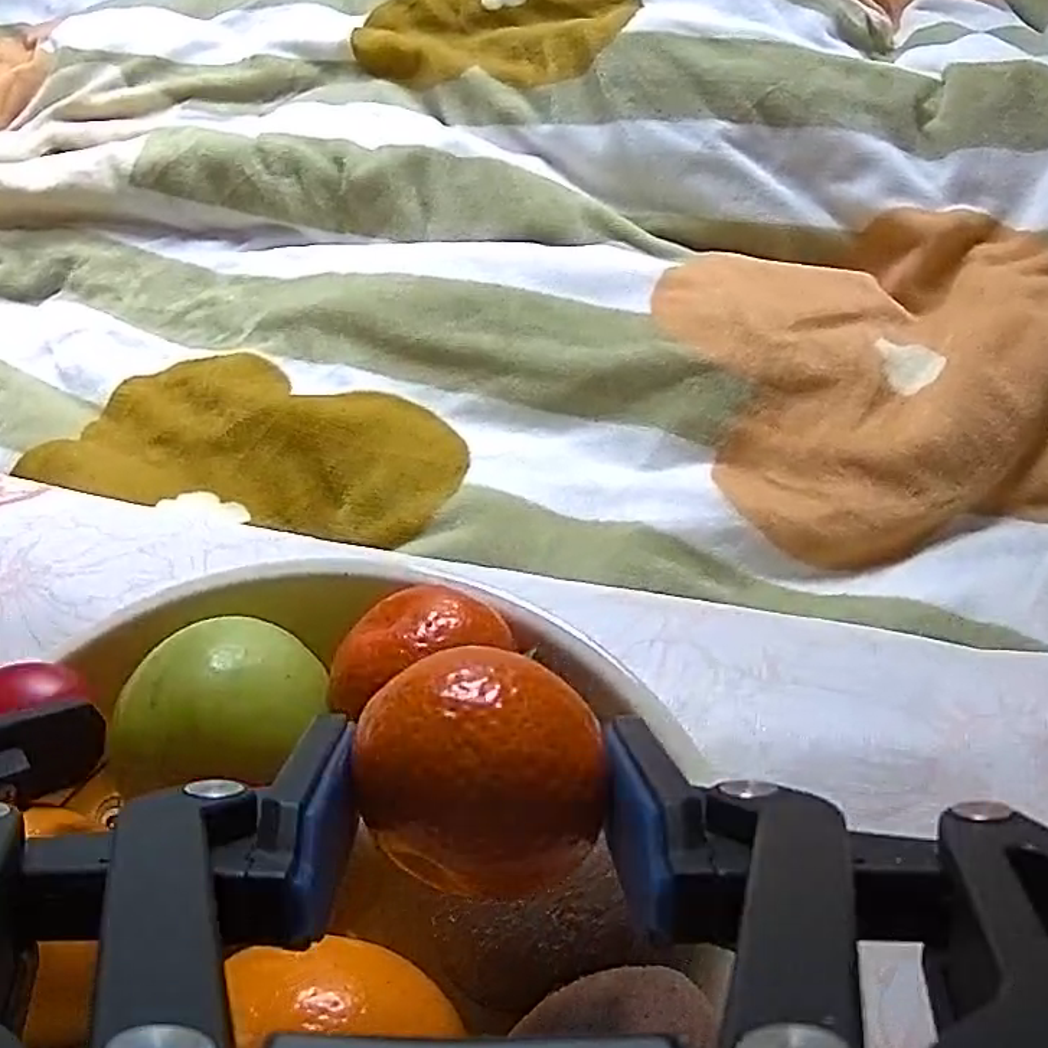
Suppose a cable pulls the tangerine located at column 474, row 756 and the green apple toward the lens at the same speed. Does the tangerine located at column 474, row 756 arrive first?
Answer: yes
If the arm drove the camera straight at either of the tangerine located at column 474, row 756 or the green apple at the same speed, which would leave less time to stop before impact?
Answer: the tangerine
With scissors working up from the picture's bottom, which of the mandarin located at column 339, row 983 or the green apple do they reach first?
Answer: the mandarin
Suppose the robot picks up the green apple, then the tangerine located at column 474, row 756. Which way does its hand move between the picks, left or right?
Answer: right
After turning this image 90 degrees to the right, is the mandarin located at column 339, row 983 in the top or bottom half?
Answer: top
